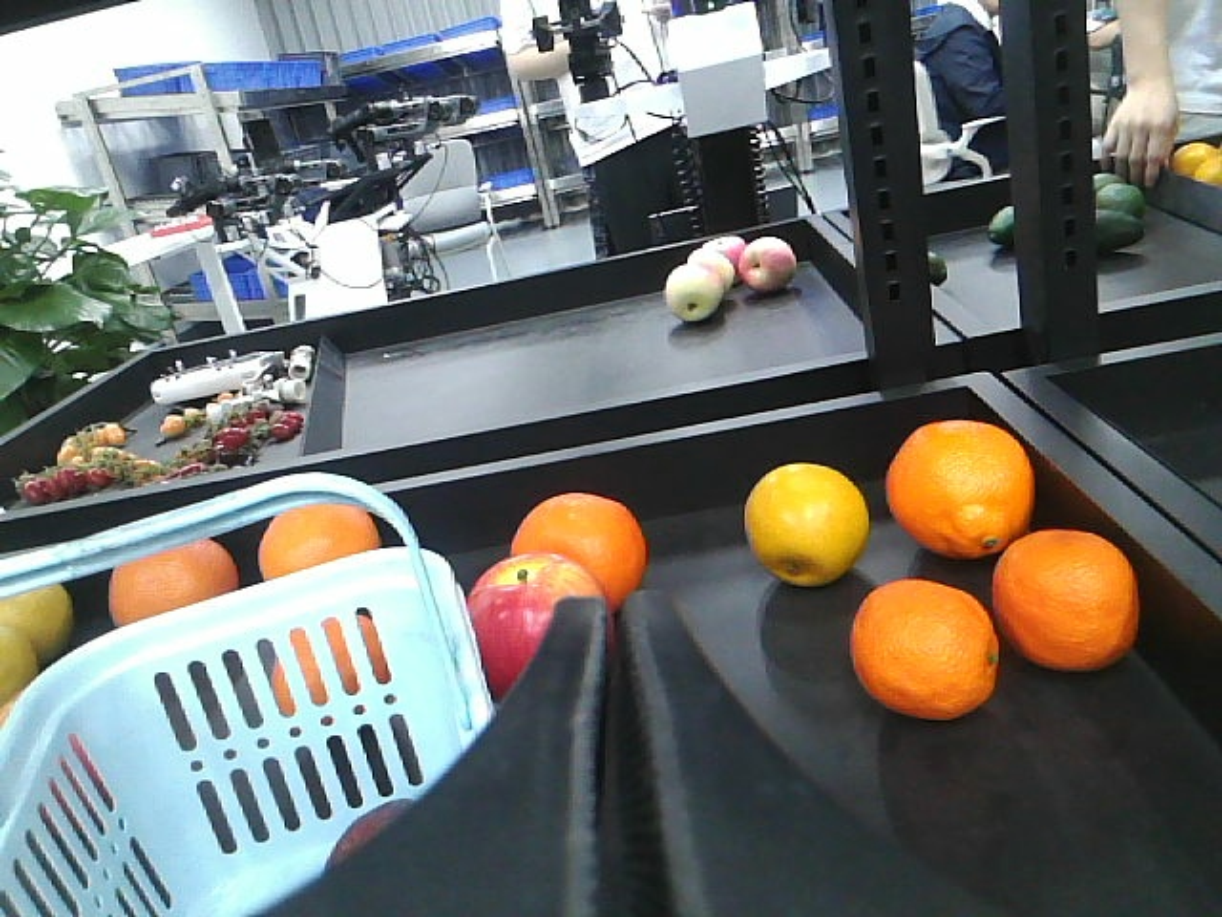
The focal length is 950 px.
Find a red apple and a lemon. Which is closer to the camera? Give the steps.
Red apple: at (694, 295), depth ~ 130.8 cm
Lemon: at (804, 514), depth ~ 62.0 cm
Depths: 62.0 < 130.8
Closer to the camera: lemon
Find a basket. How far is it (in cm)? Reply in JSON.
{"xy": [163, 791], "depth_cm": 47.0}
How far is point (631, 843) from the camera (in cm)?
7.4
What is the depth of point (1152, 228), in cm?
131.5
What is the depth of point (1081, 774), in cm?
45.7
